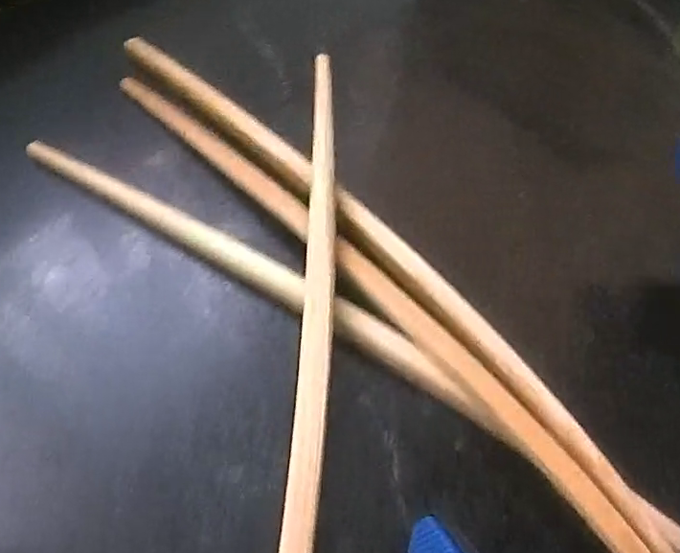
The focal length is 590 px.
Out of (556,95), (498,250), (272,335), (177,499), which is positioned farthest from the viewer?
(556,95)

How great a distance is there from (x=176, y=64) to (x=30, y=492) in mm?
149

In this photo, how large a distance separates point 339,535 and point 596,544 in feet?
0.221

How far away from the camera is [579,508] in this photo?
124 mm

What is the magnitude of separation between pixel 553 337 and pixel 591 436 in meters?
0.029

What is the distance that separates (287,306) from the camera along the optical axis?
0.491ft

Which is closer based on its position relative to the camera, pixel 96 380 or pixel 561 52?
pixel 96 380

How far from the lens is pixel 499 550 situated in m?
0.123

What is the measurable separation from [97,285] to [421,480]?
0.315ft

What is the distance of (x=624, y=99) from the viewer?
0.236 meters

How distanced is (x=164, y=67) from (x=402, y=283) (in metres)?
0.113

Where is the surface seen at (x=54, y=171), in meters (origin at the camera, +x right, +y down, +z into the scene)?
(-0.087, -0.035, 0.166)

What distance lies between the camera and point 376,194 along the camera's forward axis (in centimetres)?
17.6

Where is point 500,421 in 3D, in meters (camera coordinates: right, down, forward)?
(0.039, 0.032, 0.133)

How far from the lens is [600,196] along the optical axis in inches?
7.67

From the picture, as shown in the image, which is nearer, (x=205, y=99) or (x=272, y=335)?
(x=272, y=335)

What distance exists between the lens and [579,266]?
0.175 m

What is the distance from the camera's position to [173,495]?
118 mm

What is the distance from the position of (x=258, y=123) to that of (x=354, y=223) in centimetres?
4.7

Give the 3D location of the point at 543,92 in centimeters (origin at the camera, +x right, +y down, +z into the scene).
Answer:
(8.7, -7.5, 22.4)

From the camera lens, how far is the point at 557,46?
0.821 ft

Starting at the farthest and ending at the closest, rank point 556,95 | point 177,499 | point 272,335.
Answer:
point 556,95 → point 272,335 → point 177,499
